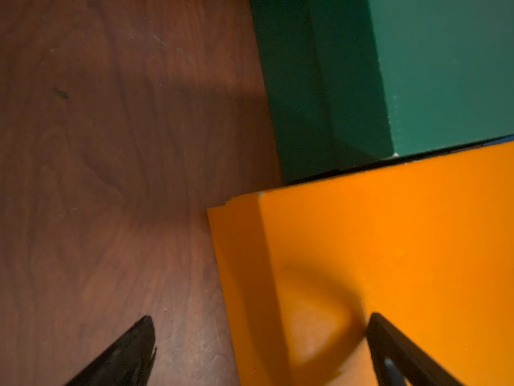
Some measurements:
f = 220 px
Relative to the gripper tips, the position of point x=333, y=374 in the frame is lower.
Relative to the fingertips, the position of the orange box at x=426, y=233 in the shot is higher.
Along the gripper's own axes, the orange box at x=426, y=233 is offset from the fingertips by 8.7 cm right, 1.9 cm up and 3.2 cm forward.
